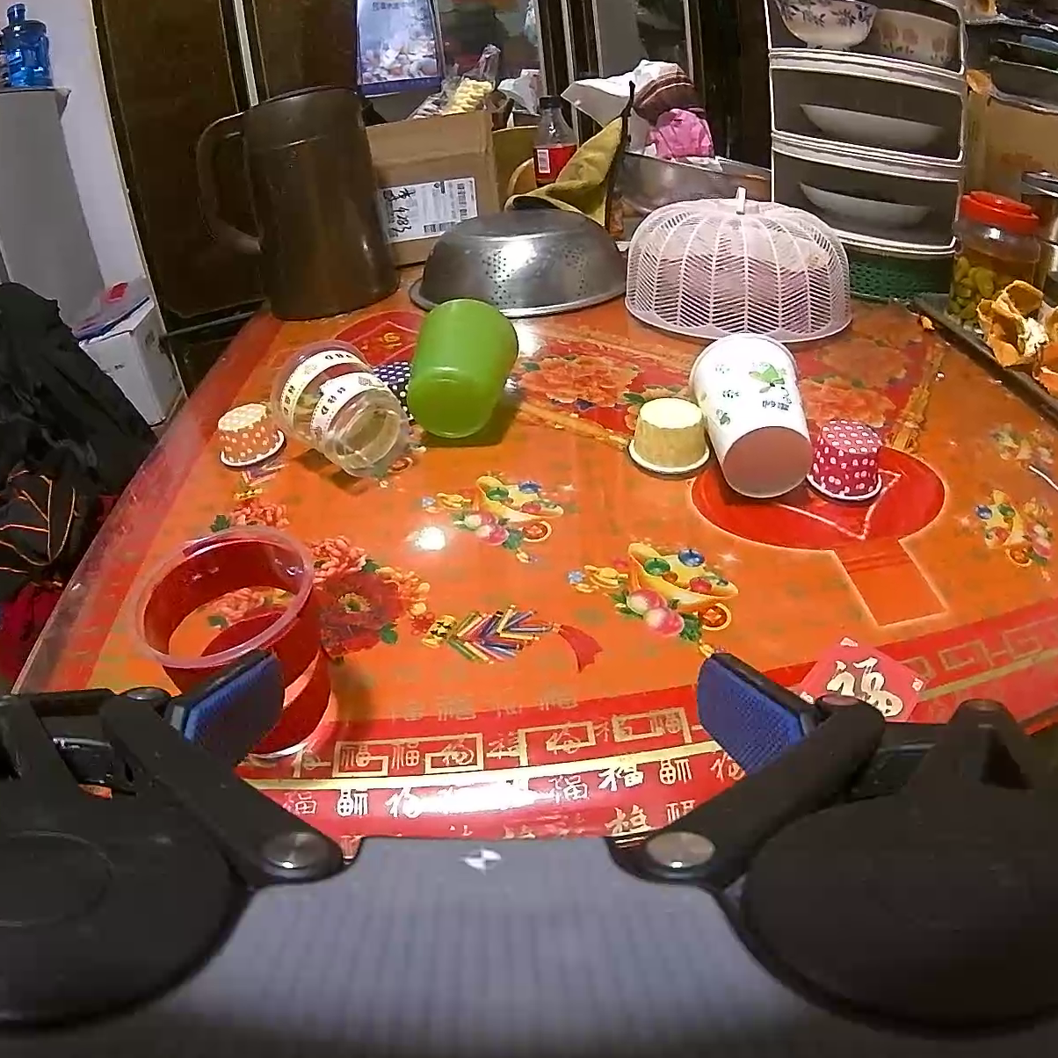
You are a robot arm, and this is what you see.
Can you measure the white paper cup @ (x=756, y=413) to the green cup @ (x=461, y=369), in inches? Leave out the unit. 7.1
How wide is the green cup @ (x=461, y=369) from the gripper's point of view, in inches? Leave out the unit. 2.6
How far back from the lens is the white paper cup @ (x=756, y=413), in inches? Leave out the unit. 12.6
